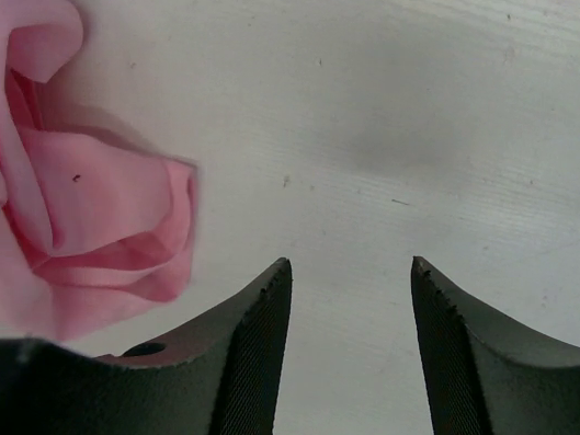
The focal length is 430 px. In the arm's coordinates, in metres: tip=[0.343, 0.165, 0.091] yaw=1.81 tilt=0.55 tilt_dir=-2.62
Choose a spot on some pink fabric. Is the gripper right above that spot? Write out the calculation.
Pink fabric: at (95, 215)
Spot straight below the gripper: (380, 186)
Offset right in the picture ≈ -0.159 m
Offset up in the picture ≈ -0.021 m
Picture right, in the arm's axes = (cos(yaw), sin(yaw)) = (cos(1.81), sin(1.81)) = (-0.237, 0.972)
Picture up, in the arm's axes = (-sin(yaw), cos(yaw)) = (-0.972, -0.237)
Move = offset right · picture right + offset up · picture up = -0.159 · (-0.237, 0.972) + (-0.021) · (-0.972, -0.237) = (0.058, -0.150) m
Target = tip + move = (0.343, 0.165) + (0.058, -0.150) = (0.401, 0.015) m
Distance to move = √(0.058² + (-0.150)²) = 0.161 m
Lined up (within 0.02 m)? 0.161 ≥ 0.02, so no
